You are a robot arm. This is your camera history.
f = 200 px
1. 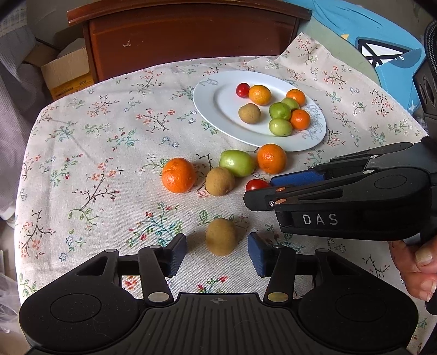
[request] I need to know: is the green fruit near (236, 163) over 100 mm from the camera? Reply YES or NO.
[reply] YES
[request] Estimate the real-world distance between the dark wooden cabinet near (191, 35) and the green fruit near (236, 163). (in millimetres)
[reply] 287
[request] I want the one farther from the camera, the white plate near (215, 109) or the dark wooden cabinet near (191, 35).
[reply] dark wooden cabinet
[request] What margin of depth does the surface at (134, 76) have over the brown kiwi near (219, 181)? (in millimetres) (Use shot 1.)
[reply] 122
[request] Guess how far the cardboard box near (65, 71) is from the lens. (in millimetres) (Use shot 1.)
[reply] 310
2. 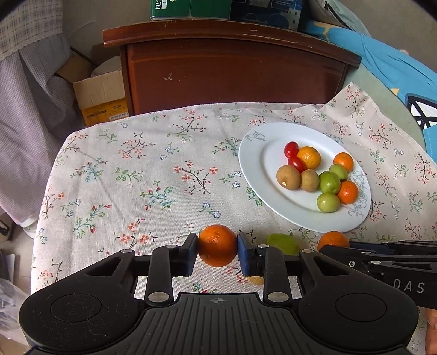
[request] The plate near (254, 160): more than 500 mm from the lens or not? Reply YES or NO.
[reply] NO
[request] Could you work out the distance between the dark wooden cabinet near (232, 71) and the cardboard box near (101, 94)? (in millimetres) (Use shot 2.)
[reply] 291
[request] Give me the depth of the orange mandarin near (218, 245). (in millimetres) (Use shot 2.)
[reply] 137
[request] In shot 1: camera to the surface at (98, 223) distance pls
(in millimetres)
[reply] 165
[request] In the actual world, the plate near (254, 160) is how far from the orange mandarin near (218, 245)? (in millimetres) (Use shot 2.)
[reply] 147
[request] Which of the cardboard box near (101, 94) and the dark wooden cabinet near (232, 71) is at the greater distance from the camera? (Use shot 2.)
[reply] cardboard box
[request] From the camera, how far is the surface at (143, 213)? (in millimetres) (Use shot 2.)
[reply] 205
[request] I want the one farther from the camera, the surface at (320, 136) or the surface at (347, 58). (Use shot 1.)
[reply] surface at (347, 58)
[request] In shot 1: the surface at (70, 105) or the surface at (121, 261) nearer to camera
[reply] surface at (121, 261)
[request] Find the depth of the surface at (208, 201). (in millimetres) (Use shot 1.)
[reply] 190
